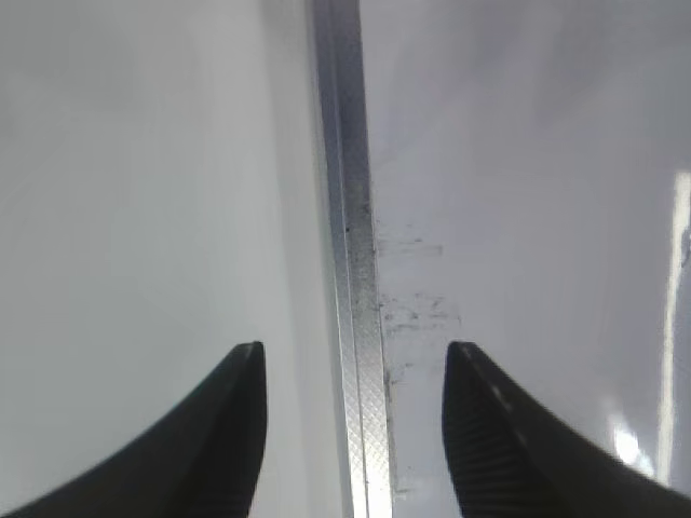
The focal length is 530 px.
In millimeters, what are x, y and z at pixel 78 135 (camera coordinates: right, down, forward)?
(-86, -34, 173)

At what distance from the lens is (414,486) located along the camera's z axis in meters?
0.219

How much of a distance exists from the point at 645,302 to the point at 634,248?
0.080 ft

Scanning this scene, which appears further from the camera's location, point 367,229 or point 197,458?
point 367,229

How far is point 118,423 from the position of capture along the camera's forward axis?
195 mm

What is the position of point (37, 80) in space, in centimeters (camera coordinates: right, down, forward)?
(-9.7, -5.1, 16.8)

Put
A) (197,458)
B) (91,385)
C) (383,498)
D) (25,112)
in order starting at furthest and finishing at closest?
(383,498), (91,385), (25,112), (197,458)

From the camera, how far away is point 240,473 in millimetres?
97

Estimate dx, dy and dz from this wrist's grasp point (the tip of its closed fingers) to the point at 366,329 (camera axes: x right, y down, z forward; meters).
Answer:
(0.006, 0.002, 0.081)

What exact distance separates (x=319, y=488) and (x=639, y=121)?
190 millimetres

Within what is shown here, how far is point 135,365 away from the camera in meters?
0.191

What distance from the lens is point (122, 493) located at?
65 millimetres

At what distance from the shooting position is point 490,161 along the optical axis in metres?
0.197

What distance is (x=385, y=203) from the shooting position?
0.193 metres

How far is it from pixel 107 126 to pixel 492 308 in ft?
0.503

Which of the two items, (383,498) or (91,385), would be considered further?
(383,498)

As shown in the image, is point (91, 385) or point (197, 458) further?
point (91, 385)

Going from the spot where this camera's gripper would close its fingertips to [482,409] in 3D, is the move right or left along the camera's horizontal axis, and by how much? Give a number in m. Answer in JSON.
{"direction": "right", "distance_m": 0.021}

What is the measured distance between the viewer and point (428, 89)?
187mm

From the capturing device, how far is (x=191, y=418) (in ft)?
0.280

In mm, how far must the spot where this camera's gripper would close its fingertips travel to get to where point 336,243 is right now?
80

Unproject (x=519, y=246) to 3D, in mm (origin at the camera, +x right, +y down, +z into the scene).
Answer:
(67, 2, 206)

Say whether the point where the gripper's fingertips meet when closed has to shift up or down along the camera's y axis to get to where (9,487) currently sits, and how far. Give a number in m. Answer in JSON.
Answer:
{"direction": "down", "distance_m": 0.057}

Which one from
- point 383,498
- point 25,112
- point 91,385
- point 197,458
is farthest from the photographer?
point 383,498

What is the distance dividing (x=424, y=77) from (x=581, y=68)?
60mm

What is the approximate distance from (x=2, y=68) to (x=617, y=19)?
208mm
